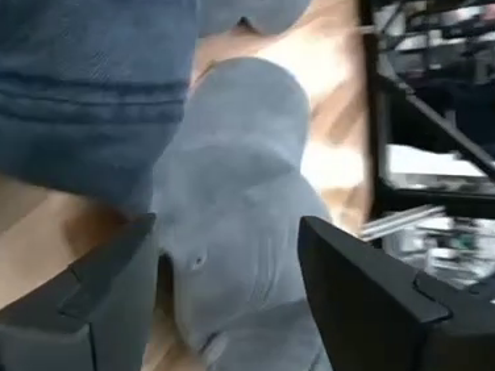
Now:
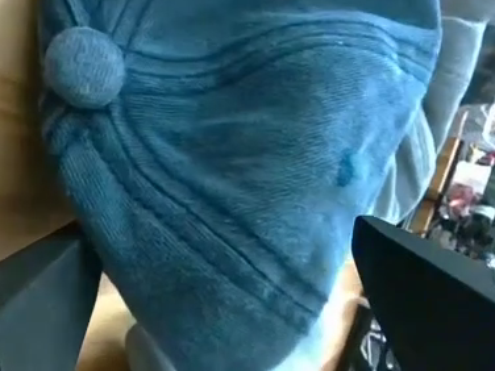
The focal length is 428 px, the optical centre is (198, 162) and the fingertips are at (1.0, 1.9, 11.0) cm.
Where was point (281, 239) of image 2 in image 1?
[88, 71]
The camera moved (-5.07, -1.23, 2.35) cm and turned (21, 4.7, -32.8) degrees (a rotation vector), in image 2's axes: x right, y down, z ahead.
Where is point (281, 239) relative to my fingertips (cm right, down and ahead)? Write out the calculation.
Match in image 1: (88, 71)
Lens distortion: small
Without the rotation = (88, 71) rotated by (-21, -4.7, 32.8) degrees = (79, 167)
Parallax in x = 79 - 281 = -202 px
Pixels from centre = 79 - 198 = -119 px
Depth = (focal length × move right - pixels from centre × move ahead) / parallax = (428 × (-5.07) - (-119) × 2.35) / (-202) = (-2169.96 - (-279.65)) / (-202) = -1890.31 / (-202) = 9.4 cm
Right of the camera = (x - centre x) × depth / focal length = (281 - 198) × 9.4 / 428 = 1.8 cm
Down from the camera = (y - centre y) × depth / focal length = (239 - 162) × 9.4 / 428 = 1.7 cm
Offset = (right, down, depth) - fingertips = (1.8, 1.7, 9.4) - (1.0, 1.9, 11.0) = (0.8, -0.2, -1.6) cm
Between the fingers? yes
